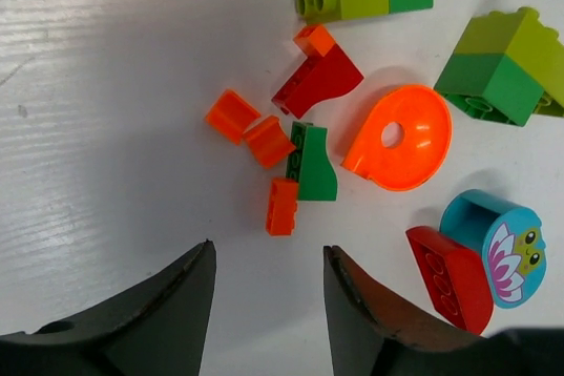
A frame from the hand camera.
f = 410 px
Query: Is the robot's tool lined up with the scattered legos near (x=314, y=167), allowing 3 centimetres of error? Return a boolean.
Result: True
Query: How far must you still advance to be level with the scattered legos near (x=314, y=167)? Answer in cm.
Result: 4.0
